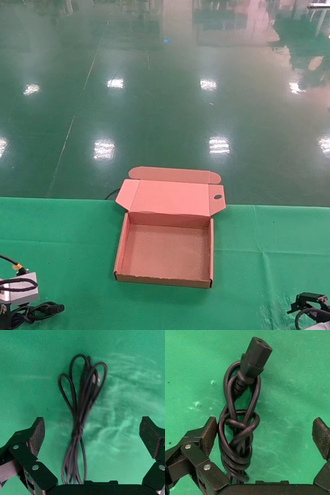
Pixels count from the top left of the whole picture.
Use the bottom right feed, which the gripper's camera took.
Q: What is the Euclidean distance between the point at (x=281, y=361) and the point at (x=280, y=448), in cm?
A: roughly 11.1 cm
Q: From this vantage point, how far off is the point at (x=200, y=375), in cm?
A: roughly 17.6 cm
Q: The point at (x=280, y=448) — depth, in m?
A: roughly 0.198 m
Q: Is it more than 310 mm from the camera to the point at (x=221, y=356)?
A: no
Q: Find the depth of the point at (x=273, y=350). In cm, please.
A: roughly 16.8 cm
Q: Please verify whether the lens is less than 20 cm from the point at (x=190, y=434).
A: yes
